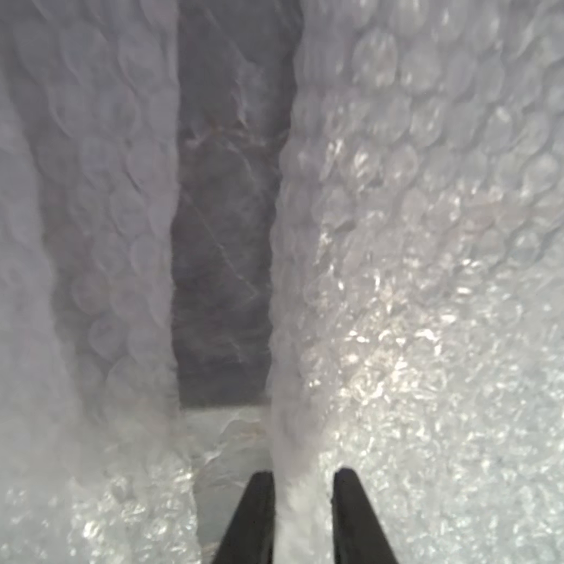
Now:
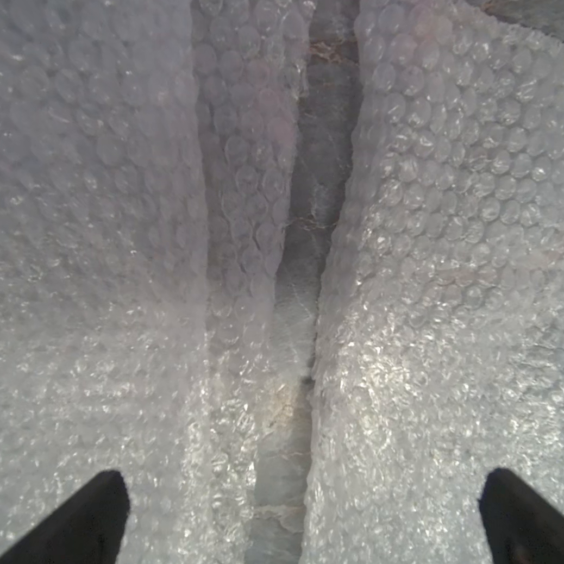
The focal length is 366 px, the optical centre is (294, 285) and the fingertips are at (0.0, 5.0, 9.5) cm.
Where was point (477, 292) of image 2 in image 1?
[530, 239]
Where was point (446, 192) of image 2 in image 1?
[485, 58]
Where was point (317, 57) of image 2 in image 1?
out of view
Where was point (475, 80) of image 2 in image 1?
out of view
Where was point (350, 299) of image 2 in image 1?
[314, 269]
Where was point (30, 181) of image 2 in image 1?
out of view
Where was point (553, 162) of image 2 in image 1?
out of view
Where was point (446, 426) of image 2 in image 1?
[472, 433]
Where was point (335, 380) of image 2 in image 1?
[301, 397]
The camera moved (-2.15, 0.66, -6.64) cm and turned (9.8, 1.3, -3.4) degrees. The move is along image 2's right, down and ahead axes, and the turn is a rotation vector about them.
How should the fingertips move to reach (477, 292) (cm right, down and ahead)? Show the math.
In image 1: (530, 239)
Lens distortion: small
With the camera's turn undone = (530, 239) rotated by (-9.8, -1.3, 3.4) degrees = (518, 316)
Shift in x = 518 - 477 = 41 px
Pixels from centre = 518 - 294 = 224 px
Depth = (focal length * move right - pixels from centre * move ahead) / shift = (366 * (-2.15) - 224 * (-6.64)) / 41 = (-786.9 - (-1487.36)) / 41 = 700.46 / 41 = 17.1 cm
Right of the camera = (x - centre x) * depth / focal length = (477 - 294) * 17.1 / 366 = 8.6 cm
Down from the camera = (y - centre y) * depth / focal length = (292 - 285) * 17.1 / 366 = 0.3 cm
From the fingertips = (right, down, depth) - fingertips = (8.6, 0.3, 17.1) - (0.0, 5.0, 9.5) = (8.6, -4.7, 7.6) cm
Would the fingertips close on that exact spot? no
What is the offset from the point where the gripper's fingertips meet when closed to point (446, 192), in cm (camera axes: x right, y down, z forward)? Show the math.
In image 1: (485, 58)
Lens distortion: small
With the camera's turn undone = (485, 58) rotated by (-9.8, -1.3, 3.4) degrees = (470, 149)
Shift in y = 149 - 192 = -43 px
Pixels from centre = 149 - 285 = -136 px
Depth = (focal length * move down - pixels from centre * move ahead) / shift = (366 * 0.66 - (-136) * (-6.64)) / (-43) = (241.56 - 903.04) / (-43) = -661.48 / (-43) = 15.4 cm
Right of the camera: about 6.4 cm
Down from the camera: about -3.7 cm
From the fingertips = (right, down, depth) - fingertips = (6.4, -3.7, 15.4) - (0.0, 5.0, 9.5) = (6.4, -8.7, 5.9) cm
Would the fingertips close on that exact spot? no
